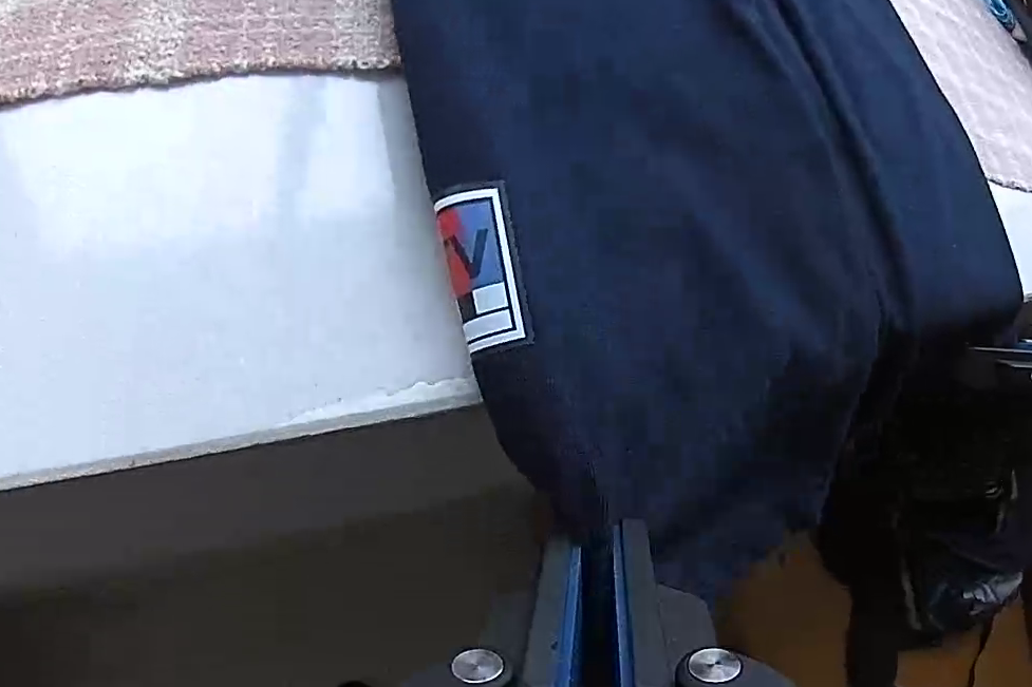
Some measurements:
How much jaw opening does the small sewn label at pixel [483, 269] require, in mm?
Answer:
14 mm
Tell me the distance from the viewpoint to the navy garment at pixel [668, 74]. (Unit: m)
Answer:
0.161 m
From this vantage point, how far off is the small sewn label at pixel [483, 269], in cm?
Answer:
12.3 cm
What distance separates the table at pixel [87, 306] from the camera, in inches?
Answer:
3.5 in
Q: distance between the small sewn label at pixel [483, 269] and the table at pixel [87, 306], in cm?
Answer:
7.8 cm
